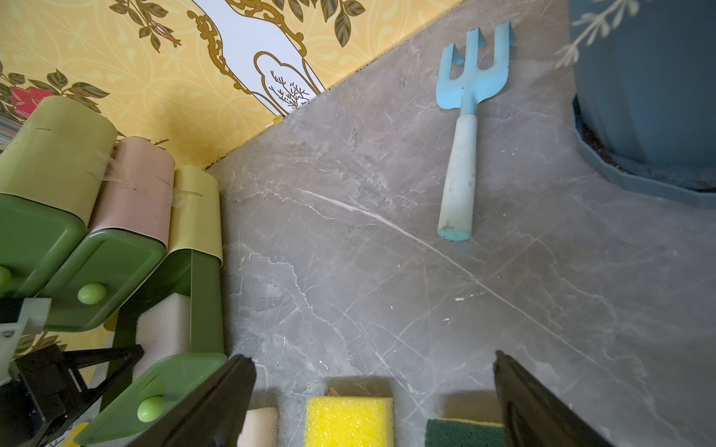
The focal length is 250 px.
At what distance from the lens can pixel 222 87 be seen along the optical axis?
18.23 inches

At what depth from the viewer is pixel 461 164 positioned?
8.25 inches

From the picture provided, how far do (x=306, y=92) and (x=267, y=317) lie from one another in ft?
1.239

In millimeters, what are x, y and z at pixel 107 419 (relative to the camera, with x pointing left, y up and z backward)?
(286, -200, -278)

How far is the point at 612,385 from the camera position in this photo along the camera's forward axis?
0.451ft

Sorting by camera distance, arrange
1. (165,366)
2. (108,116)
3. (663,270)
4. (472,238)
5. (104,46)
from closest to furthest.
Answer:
1. (663,270)
2. (472,238)
3. (165,366)
4. (104,46)
5. (108,116)

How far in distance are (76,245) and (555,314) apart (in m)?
0.453

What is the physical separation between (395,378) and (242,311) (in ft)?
0.736

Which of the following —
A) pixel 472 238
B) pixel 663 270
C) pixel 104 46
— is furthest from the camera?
pixel 104 46

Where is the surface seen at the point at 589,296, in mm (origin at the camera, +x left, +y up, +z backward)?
(-139, -41, -156)

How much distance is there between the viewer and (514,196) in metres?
0.202

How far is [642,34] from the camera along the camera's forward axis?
9.7cm

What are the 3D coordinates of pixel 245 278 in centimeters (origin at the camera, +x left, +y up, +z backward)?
(16.7, -6.9, -35.0)

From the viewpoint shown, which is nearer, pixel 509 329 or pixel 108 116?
pixel 509 329

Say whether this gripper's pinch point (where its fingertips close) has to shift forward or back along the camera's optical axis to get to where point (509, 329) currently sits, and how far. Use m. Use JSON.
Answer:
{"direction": "forward", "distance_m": 0.076}

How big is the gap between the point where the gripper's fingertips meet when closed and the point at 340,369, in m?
0.150

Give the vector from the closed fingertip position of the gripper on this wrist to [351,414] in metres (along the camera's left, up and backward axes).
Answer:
(0.011, -0.081, -0.092)

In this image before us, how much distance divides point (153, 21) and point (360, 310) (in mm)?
495

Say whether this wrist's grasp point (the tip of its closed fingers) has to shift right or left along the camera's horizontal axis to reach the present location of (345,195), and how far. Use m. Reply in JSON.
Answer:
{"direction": "left", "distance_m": 0.025}

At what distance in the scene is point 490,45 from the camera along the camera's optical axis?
27.6 cm

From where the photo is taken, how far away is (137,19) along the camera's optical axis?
0.374 meters

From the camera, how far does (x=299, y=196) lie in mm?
355

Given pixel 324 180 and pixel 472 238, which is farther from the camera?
pixel 324 180

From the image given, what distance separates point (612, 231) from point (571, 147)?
67 mm

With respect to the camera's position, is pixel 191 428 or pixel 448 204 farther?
pixel 448 204

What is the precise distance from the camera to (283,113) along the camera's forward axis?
508 millimetres

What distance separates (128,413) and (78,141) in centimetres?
30.7
